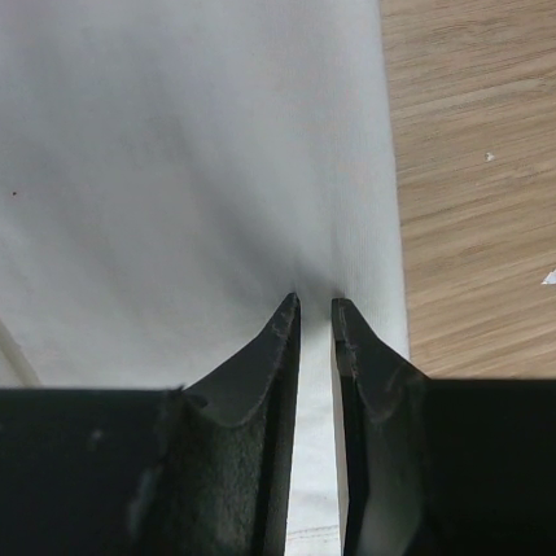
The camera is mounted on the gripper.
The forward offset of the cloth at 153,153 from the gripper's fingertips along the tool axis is 1.3 cm.
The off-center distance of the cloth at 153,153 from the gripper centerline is 3.8 cm left.
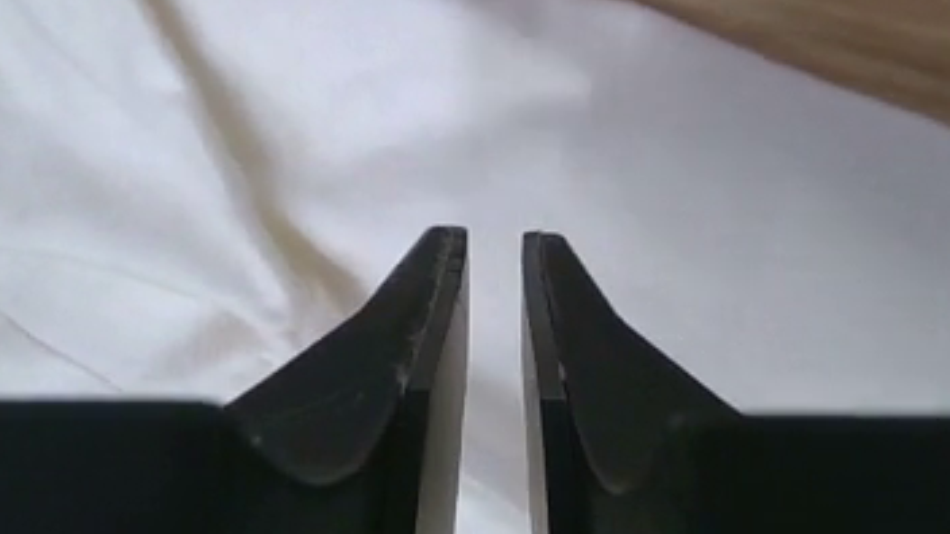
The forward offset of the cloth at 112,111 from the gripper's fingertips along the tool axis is 6.5 cm.
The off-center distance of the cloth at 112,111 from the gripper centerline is 8.3 cm left.
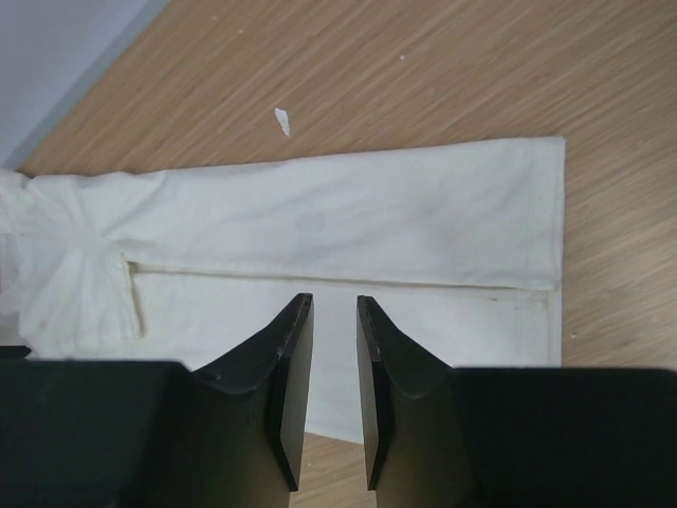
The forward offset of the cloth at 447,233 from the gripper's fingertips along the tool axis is 13.6 cm.
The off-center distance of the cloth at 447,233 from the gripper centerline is 8.5 cm right.
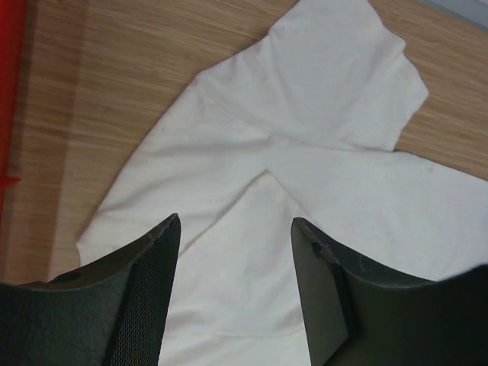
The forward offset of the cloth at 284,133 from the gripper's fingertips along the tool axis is 15.3 cm.
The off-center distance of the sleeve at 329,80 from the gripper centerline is 9.3 cm right.
